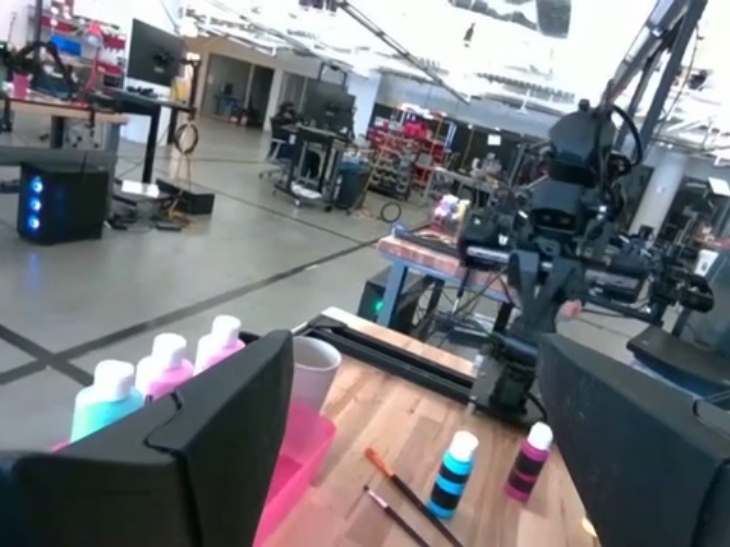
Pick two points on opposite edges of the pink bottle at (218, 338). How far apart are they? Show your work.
Physical size ≈ 5.3 cm
Edge pixels: (197, 352), (240, 325)
Apparent size = sqrt((240 - 197)^2 + (352 - 325)^2) = 51 px
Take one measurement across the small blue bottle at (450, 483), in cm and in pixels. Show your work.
Physical size ≈ 10.6 cm
Edge pixels: (439, 517), (468, 432)
Apparent size = sqrt((468 - 439)^2 + (517 - 432)^2) = 90 px
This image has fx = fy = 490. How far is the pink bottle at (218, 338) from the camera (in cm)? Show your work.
Depth = focal length * physical size / apparent size = 490 * 5.3 / 51 = 50.9 cm
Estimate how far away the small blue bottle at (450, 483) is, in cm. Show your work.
Depth = focal length * physical size / apparent size = 490 * 10.6 / 90 = 57.7 cm
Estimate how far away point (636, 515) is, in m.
0.073
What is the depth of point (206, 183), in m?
5.633
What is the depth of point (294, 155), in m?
5.757
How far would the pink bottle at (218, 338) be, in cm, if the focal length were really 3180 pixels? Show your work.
Depth = focal length * physical size / apparent size = 3180 * 5.3 / 51 = 330.5 cm
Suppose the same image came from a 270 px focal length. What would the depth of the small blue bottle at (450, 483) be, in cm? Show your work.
Depth = focal length * physical size / apparent size = 270 * 10.6 / 90 = 31.8 cm
